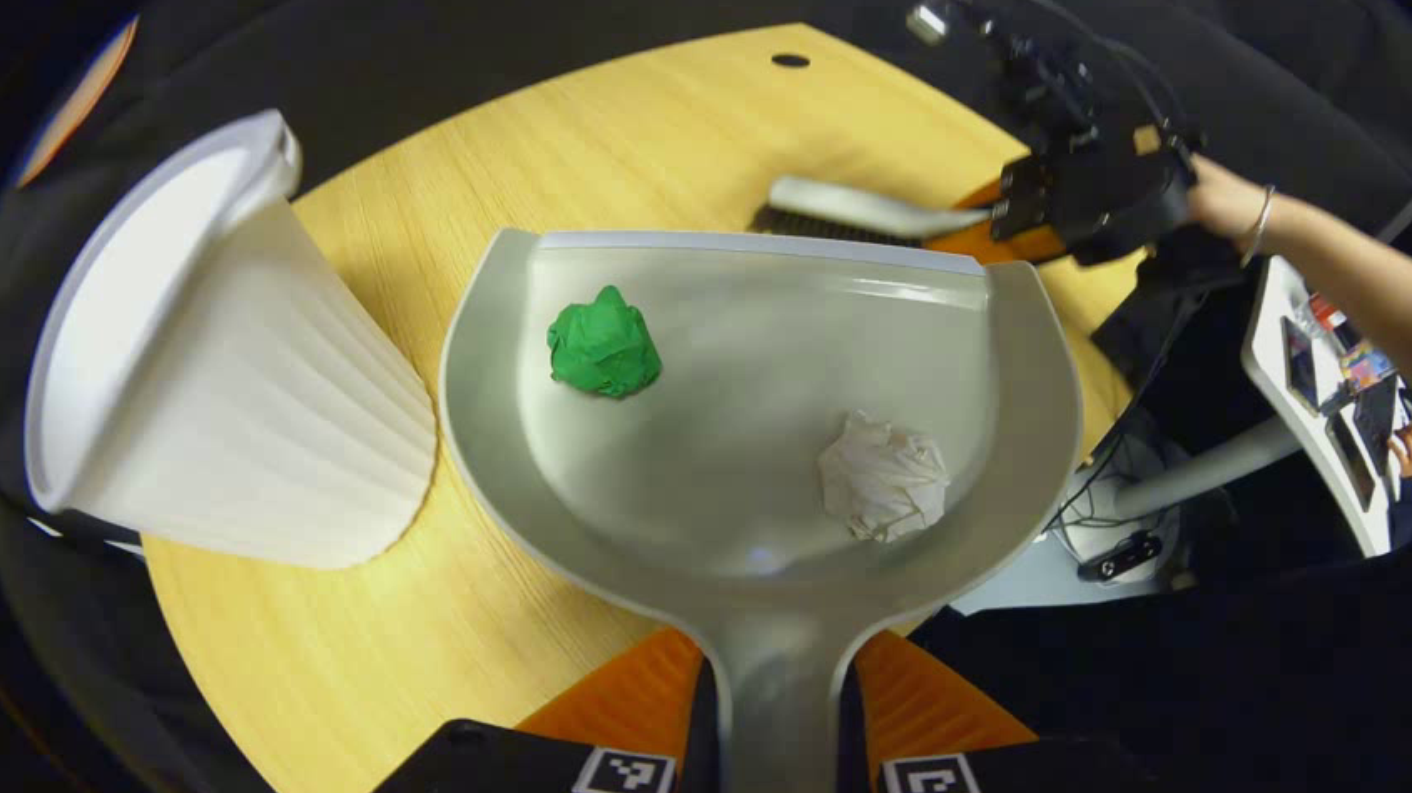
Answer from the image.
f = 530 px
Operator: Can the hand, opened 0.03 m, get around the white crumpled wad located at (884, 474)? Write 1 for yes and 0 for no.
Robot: 0
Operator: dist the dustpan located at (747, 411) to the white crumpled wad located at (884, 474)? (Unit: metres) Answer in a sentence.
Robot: The white crumpled wad located at (884, 474) lies at a distance from the dustpan located at (747, 411) of about 0.049 m.
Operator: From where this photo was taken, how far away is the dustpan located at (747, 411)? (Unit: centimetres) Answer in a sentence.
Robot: The range from the camera to the dustpan located at (747, 411) is 17.2 cm.
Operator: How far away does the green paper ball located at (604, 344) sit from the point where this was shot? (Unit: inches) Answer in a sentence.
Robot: The estimated depth of the green paper ball located at (604, 344) from the camera is 6.2 in.
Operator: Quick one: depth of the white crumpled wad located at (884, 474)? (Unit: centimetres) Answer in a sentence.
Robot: From the viewpoint of this photo, the white crumpled wad located at (884, 474) is 16.0 cm away.
